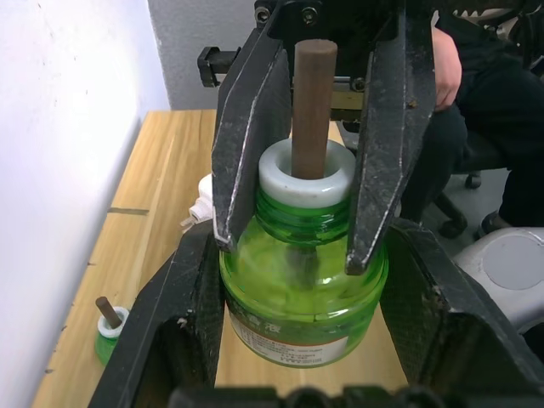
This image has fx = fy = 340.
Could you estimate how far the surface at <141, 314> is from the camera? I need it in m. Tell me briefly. About 0.061m.
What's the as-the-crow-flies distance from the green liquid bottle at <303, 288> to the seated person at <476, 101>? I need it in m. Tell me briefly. Roughly 0.998m.
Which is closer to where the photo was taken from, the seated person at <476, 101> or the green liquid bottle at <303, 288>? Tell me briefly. It looks like the green liquid bottle is nearer.
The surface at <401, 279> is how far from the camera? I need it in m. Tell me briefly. 0.072m.
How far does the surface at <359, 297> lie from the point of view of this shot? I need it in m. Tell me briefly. About 0.069m.
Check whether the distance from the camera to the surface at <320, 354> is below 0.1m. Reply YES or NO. YES
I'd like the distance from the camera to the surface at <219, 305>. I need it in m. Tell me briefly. Around 0.077m.
